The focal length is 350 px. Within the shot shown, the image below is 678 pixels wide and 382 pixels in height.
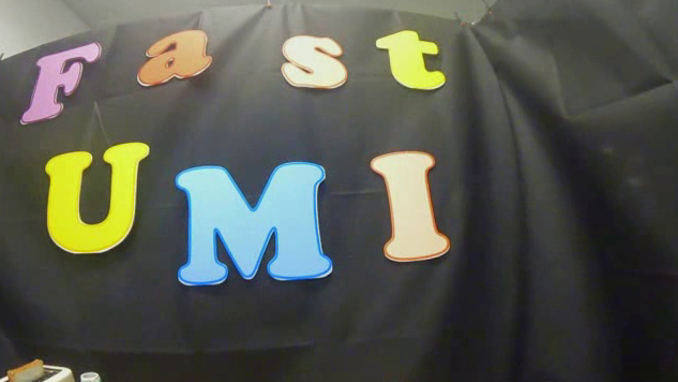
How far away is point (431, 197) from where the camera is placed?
868mm

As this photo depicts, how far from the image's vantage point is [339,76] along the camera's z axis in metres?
0.934

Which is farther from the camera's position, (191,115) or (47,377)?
(191,115)

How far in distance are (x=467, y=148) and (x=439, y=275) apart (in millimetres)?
395

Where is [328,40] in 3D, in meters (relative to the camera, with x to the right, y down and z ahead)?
(-0.020, -0.526, 0.970)

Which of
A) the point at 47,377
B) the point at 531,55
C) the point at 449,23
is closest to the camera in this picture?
the point at 47,377

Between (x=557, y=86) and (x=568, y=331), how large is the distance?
0.718 meters

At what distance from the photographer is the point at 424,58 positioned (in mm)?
1014

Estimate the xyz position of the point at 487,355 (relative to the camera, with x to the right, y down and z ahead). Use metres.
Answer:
(0.388, 0.447, 0.731)

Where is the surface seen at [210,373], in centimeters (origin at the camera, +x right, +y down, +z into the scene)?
(-29.0, 46.5, 65.2)

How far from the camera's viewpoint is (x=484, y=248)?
32.33 inches

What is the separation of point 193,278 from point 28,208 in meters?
0.542

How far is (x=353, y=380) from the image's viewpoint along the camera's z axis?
70.4 centimetres

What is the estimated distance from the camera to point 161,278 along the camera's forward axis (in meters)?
0.695

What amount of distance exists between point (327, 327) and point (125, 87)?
905 mm

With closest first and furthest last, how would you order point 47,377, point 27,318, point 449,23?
point 47,377
point 27,318
point 449,23

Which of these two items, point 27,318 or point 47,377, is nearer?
point 47,377

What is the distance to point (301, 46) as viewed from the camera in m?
0.945

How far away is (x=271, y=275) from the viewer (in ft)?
2.444

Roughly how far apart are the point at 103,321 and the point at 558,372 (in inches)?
43.79

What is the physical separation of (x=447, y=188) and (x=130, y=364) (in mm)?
934

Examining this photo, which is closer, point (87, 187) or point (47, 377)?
point (47, 377)

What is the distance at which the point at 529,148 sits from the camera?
0.854 metres
